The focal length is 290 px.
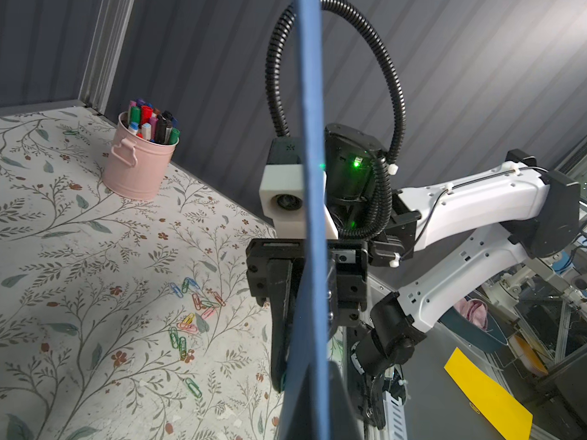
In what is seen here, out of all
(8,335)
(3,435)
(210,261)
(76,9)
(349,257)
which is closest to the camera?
(349,257)

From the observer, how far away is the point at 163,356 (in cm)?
37.8

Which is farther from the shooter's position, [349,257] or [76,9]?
[76,9]

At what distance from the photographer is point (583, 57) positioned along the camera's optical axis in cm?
52.3

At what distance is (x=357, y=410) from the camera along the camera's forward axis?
461 millimetres

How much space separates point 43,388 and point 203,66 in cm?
59.6

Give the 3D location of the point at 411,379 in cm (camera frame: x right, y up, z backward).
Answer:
(25.1, -31.4, -58.8)

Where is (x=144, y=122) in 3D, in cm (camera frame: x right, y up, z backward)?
(-24.1, 15.0, -49.4)

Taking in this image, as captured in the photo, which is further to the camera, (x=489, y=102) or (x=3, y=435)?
(x=489, y=102)

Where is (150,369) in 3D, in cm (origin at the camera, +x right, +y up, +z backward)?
(-16.7, -16.5, -36.0)

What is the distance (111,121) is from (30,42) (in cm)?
18.1

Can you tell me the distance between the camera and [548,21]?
51.2 cm

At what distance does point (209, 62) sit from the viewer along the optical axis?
655 mm

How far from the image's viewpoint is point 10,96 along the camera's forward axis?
22.54 inches

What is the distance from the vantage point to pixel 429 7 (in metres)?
0.539

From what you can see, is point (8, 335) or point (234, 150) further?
point (234, 150)

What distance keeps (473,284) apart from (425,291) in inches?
2.85

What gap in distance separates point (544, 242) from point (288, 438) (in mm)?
460

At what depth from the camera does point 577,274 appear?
27.36 inches

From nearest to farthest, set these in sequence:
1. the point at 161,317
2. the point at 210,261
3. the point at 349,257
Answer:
the point at 349,257 → the point at 161,317 → the point at 210,261

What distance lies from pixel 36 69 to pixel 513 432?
1.207 meters

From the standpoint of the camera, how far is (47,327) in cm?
34.1

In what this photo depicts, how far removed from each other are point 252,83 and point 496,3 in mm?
519
